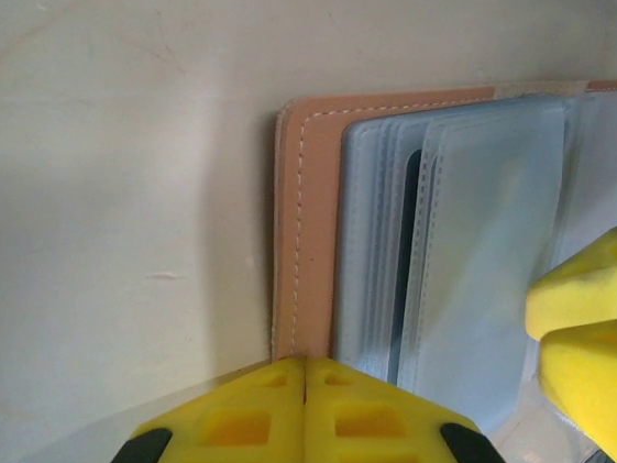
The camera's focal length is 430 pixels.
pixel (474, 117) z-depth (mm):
85
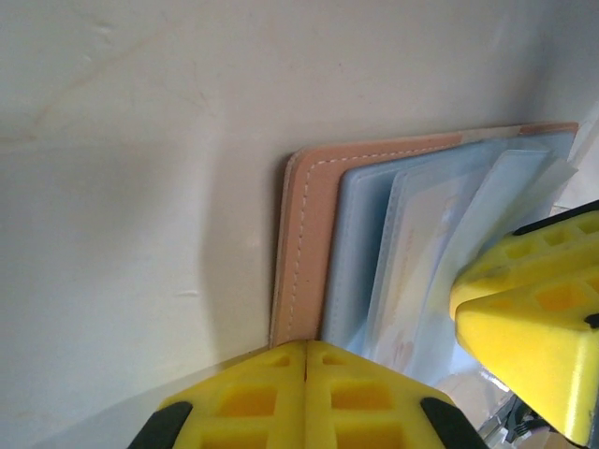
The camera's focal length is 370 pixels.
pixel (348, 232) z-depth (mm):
83
